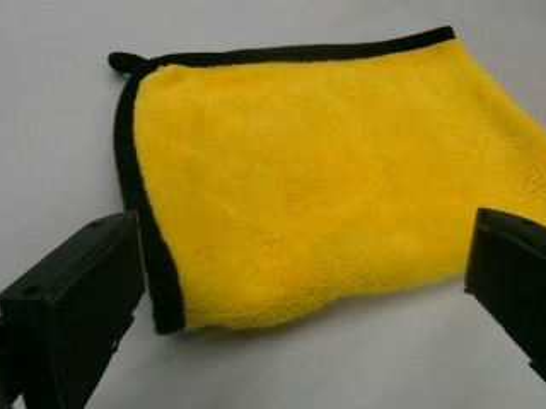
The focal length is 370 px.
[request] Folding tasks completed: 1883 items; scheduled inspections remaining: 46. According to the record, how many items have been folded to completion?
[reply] The record states that 1883 items have been folded.
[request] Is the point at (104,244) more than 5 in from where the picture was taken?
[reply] No
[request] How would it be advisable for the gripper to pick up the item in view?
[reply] Pinch a fold and lift gently
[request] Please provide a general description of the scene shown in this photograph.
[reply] A fluffy yellow cloth with black edging and a small black loop at one corner lies on a plain, pale surface. Two black gripper jaws are visible at the left and right edges of the view.
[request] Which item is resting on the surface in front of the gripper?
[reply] A yellow cloth with black edging
